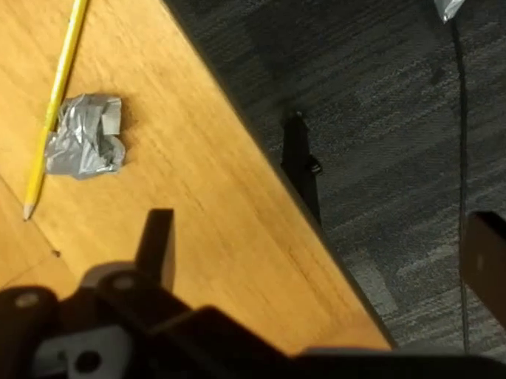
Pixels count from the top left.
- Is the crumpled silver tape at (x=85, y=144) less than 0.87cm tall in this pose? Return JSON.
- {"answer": false}
